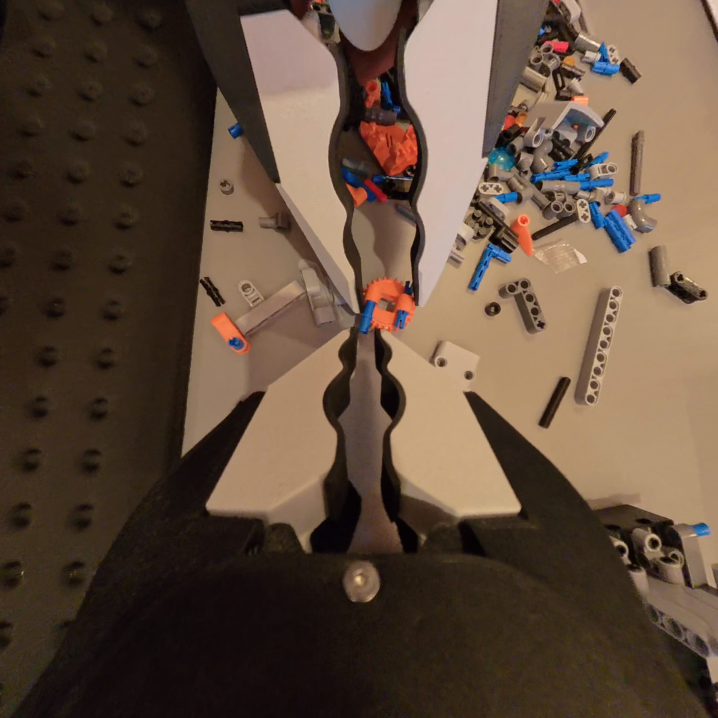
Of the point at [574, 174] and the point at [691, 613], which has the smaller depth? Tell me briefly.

It's the point at [691, 613].

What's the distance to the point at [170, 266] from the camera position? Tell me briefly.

It's about 0.156 m away.

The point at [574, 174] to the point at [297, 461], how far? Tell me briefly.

That's roughly 0.233 m.

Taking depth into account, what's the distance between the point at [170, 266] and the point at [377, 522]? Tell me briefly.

About 0.162 m, straight-line.

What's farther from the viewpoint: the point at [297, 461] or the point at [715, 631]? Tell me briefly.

The point at [715, 631] lies farther out.

